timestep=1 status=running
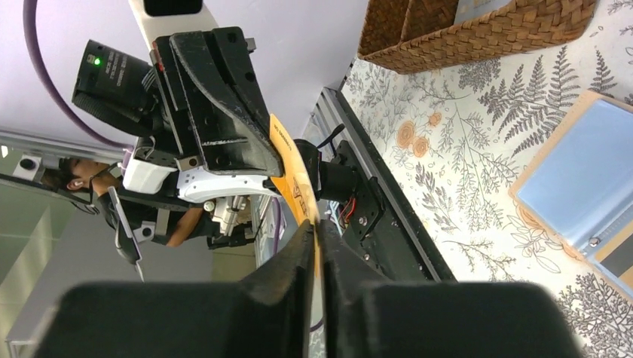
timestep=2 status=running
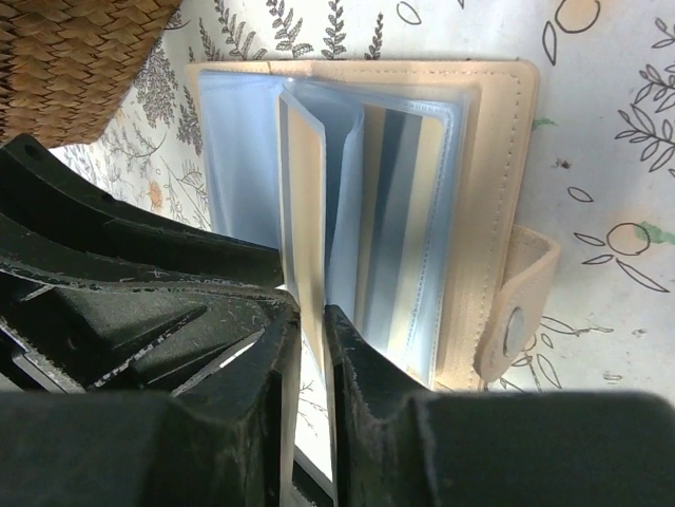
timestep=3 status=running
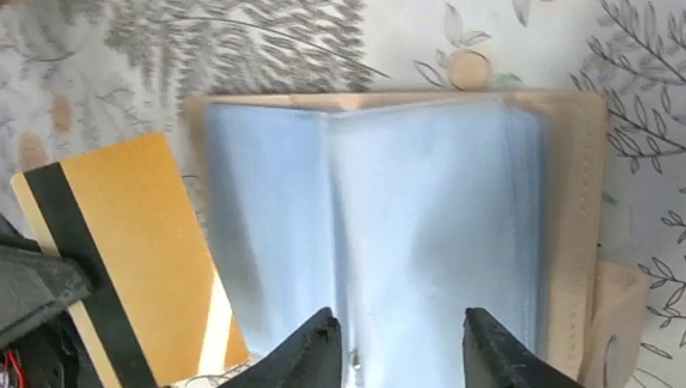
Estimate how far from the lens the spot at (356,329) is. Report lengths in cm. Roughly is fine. 20 centimeters.
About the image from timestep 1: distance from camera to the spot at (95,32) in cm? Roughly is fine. Roughly 59 centimeters.
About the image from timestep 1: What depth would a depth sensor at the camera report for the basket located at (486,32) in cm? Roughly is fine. 29 centimeters.
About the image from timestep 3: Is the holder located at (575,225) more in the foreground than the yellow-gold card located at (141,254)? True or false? True
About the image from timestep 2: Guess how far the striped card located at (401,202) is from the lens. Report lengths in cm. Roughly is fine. The camera is 14 centimeters from the striped card located at (401,202).
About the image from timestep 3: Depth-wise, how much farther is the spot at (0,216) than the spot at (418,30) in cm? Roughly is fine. by 26 centimeters
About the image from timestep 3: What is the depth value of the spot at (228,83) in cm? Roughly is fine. About 23 centimeters.
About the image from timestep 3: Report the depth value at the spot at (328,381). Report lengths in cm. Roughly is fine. Maybe 12 centimeters.
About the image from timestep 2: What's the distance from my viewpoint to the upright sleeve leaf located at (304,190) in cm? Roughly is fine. Roughly 14 centimeters from the viewpoint.
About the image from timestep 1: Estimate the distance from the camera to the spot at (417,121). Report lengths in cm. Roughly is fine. Roughly 44 centimeters from the viewpoint.
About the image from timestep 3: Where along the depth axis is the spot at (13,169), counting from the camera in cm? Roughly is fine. About 39 centimeters from the camera.
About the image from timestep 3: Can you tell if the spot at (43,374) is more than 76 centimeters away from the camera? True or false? False
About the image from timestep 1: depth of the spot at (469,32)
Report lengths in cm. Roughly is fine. Around 30 centimeters.
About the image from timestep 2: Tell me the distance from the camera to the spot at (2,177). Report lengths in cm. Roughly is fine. Its depth is about 16 centimeters.
